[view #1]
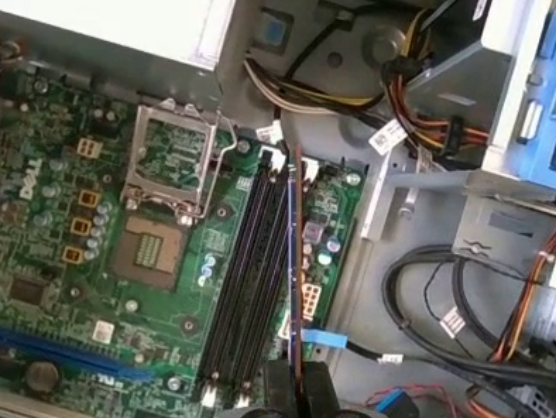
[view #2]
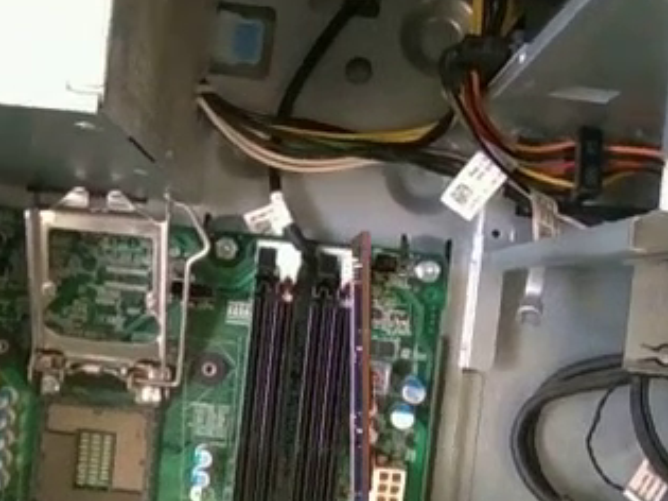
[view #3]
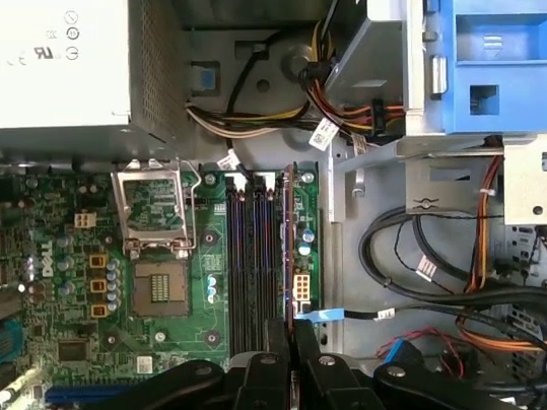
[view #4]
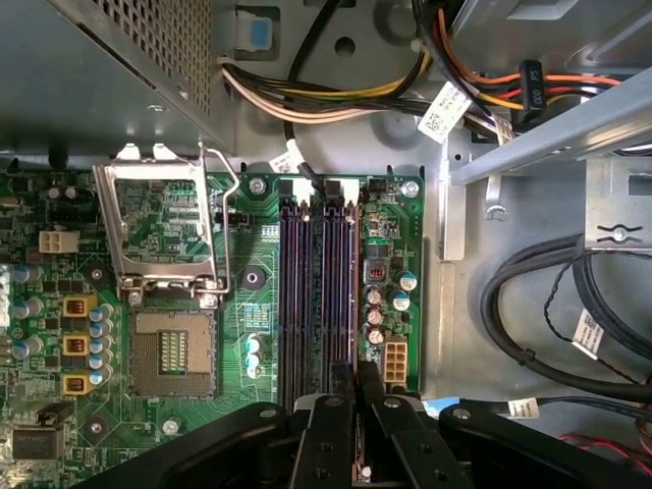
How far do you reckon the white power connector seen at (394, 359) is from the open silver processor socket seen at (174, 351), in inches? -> 4.1
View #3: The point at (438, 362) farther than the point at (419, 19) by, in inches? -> 6.2
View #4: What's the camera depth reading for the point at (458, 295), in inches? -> 8.1
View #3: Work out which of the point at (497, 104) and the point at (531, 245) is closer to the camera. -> point at (497, 104)
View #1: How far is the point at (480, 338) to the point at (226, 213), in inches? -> 6.8
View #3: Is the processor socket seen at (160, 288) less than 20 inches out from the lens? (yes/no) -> yes
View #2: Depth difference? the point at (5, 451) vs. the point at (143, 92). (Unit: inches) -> 3.8
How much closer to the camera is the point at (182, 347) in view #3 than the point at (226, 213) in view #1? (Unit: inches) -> 2.0
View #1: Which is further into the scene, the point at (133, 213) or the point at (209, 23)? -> point at (133, 213)
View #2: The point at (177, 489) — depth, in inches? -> 11.6
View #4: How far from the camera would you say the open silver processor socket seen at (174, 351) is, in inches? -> 7.6
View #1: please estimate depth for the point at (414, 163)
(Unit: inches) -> 14.2
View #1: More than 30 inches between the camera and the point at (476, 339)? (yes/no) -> no
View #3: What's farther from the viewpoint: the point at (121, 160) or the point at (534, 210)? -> point at (121, 160)
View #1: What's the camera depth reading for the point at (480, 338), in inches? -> 13.4
